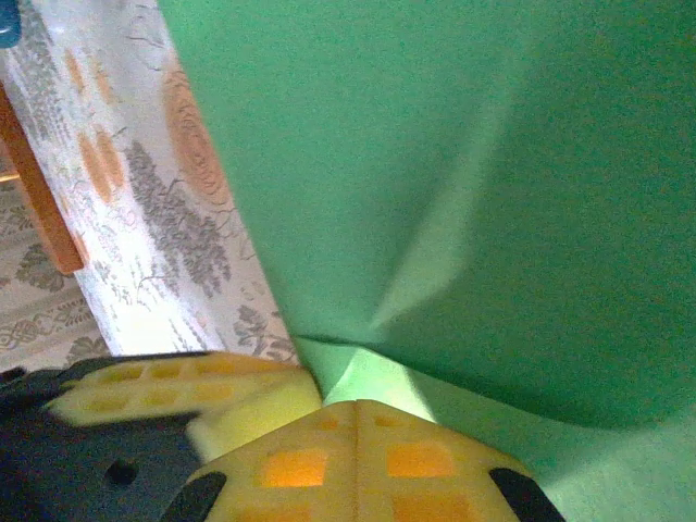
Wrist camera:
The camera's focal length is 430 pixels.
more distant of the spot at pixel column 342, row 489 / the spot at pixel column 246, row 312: spot at pixel column 246, row 312
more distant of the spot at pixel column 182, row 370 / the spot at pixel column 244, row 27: spot at pixel column 182, row 370
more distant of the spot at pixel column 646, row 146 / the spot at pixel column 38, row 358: spot at pixel column 38, row 358
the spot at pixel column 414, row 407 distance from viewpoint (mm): 89
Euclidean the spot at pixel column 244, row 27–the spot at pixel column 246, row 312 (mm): 89
